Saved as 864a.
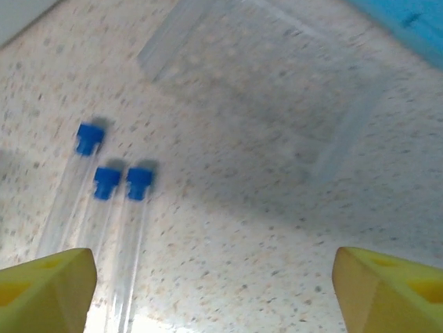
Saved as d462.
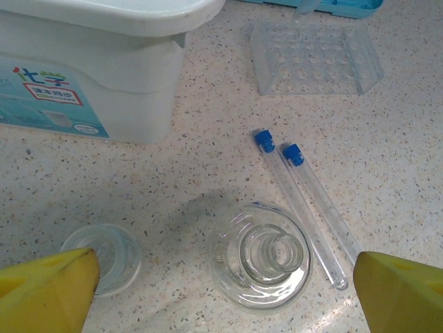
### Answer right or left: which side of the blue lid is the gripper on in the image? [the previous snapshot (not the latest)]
right

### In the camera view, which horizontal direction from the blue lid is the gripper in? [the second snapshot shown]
left

